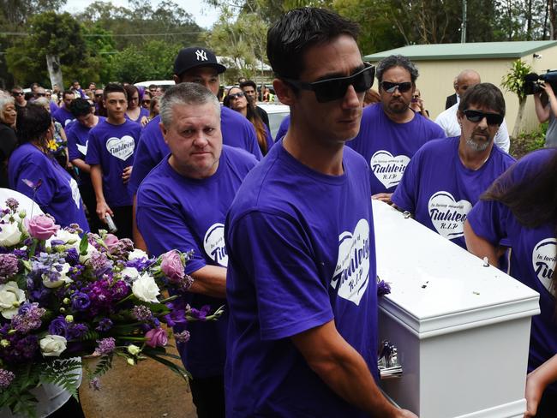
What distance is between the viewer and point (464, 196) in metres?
2.84

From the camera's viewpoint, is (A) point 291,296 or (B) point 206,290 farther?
(B) point 206,290

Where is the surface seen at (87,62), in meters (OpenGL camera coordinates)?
(-14.50, 11.17, -42.03)

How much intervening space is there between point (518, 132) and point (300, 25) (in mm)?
15736

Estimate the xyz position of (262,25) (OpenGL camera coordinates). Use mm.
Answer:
(-937, 10868, -32688)

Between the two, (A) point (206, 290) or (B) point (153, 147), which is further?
(B) point (153, 147)

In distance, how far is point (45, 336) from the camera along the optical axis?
163cm

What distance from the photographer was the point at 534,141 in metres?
14.6

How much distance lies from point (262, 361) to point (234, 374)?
143 millimetres

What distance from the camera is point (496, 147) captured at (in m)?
2.94

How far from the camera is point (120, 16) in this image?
72500 millimetres

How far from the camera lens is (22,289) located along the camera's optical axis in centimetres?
169

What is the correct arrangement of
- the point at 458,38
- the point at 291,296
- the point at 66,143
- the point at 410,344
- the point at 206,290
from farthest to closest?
1. the point at 458,38
2. the point at 66,143
3. the point at 206,290
4. the point at 410,344
5. the point at 291,296

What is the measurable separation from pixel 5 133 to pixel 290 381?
414 cm

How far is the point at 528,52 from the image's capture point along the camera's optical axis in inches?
643

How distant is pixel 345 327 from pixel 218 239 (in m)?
0.94

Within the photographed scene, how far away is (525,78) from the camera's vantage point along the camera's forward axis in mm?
5586

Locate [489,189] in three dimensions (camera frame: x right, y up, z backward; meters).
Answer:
(0.79, 0.07, -2.07)

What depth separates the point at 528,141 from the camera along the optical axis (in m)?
14.9

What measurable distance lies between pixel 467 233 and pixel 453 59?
1635 cm

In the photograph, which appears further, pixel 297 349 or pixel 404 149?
pixel 404 149

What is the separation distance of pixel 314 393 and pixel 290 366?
0.34 feet

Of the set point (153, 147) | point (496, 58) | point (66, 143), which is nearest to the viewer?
point (153, 147)
